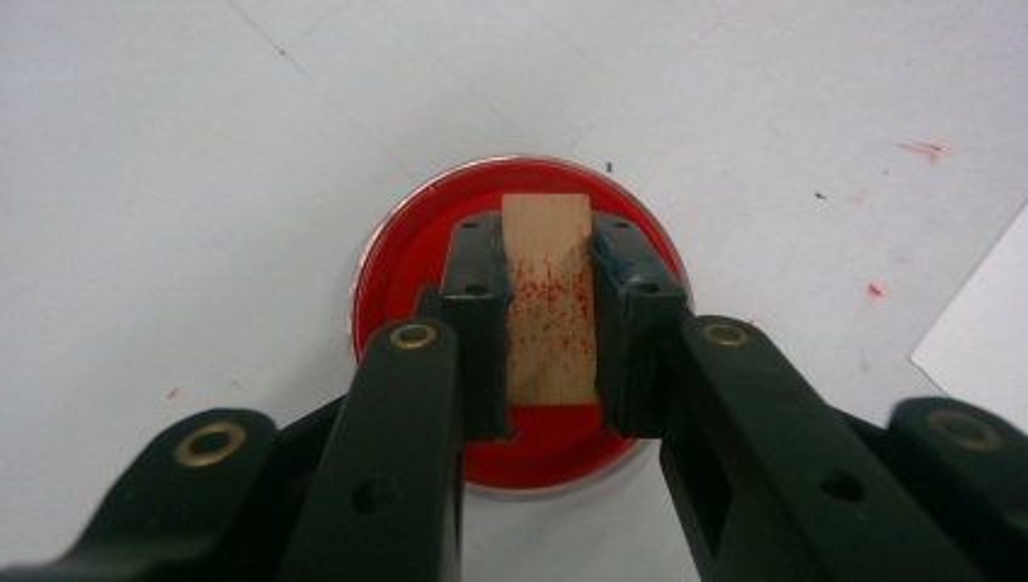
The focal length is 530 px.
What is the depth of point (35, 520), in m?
0.124
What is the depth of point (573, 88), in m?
0.145
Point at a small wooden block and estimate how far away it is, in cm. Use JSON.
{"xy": [546, 219], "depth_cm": 9.9}
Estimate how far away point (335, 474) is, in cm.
5.4
